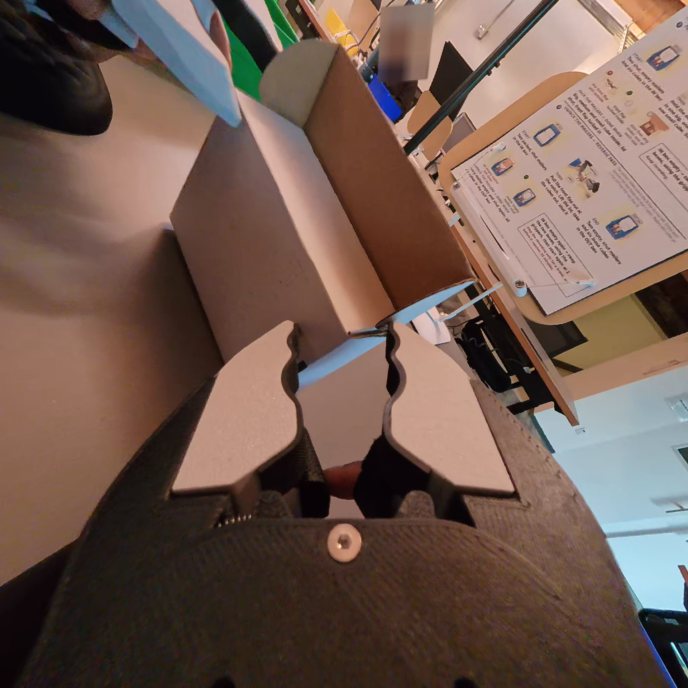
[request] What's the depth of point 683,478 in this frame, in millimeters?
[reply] 3225
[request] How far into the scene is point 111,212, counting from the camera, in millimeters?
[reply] 191
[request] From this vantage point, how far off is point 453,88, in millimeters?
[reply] 1613
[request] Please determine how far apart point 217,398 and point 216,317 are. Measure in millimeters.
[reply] 120
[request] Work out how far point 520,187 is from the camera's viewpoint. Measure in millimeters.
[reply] 445
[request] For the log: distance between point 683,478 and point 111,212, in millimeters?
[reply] 5231
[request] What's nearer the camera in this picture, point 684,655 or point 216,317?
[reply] point 216,317
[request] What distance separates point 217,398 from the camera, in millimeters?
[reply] 85
